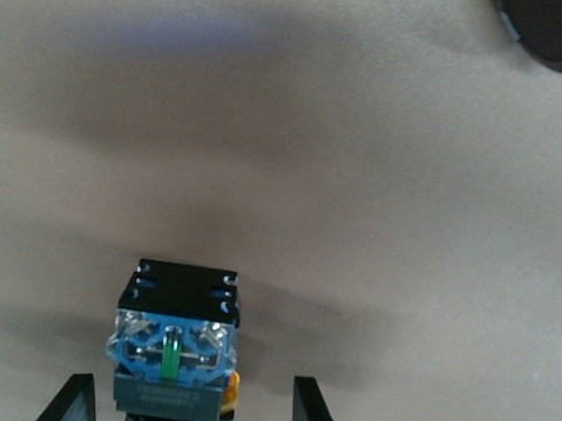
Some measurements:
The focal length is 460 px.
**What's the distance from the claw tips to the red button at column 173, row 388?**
3.4 cm

